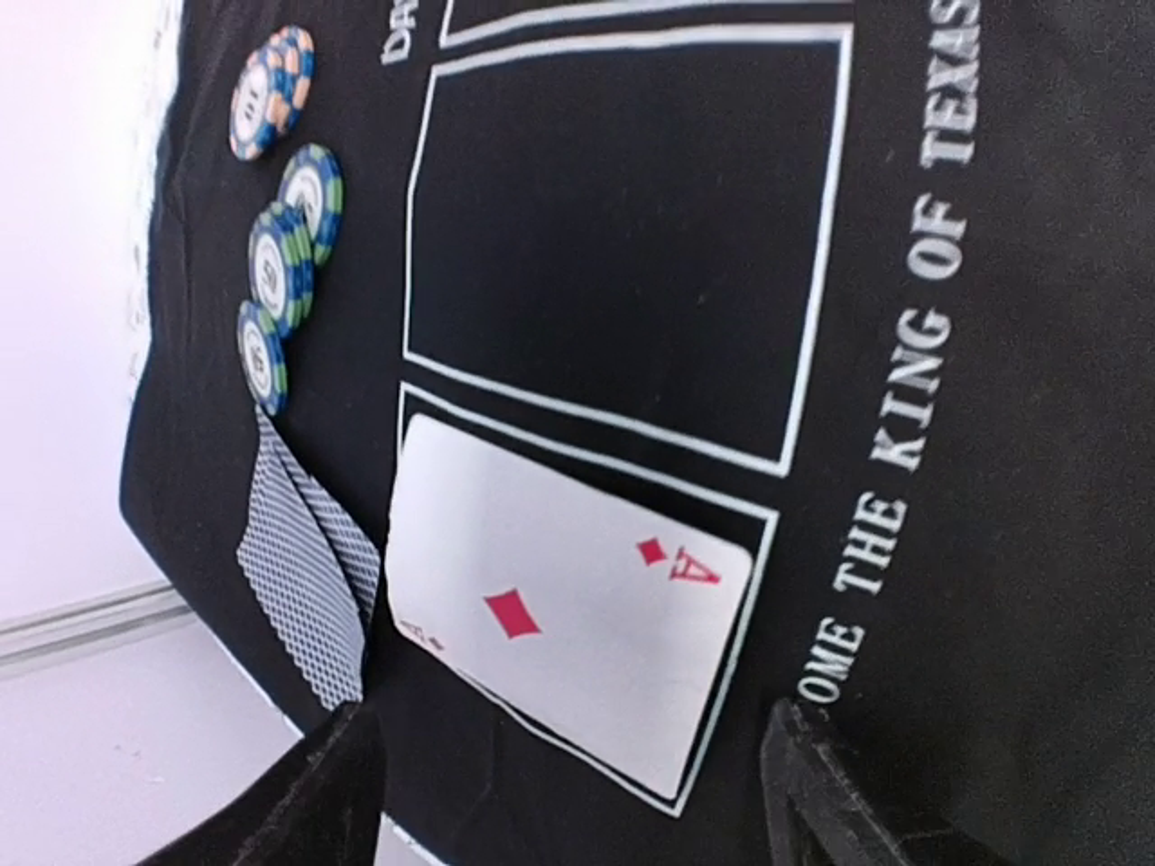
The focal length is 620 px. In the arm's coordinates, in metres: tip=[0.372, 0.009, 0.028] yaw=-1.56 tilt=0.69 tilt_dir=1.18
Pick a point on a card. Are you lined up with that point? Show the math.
Card: at (571, 603)
Where the gripper would land if it went straight down: (642, 679)
Error right in the image ~ -0.017 m
Error up in the image ~ 0.011 m
Image right, in the arm's axes = (cos(yaw), sin(yaw)) = (cos(-1.56), sin(-1.56)) = (0.011, -1.000)
Image up, in the arm's axes = (-sin(yaw), cos(yaw)) = (1.000, 0.011)
Move = error right * image right + error up * image up = -0.017 * (0.011, -1.000) + 0.011 * (1.000, 0.011) = (0.011, 0.017) m
Target = tip + move = (0.372, 0.009) + (0.011, 0.017) = (0.383, 0.026) m
Length of the move = sqrt(0.011**2 + 0.017**2) = 0.02025 m
Lined up (within 0.02 m)? 0.02025 >= 0.02, so no
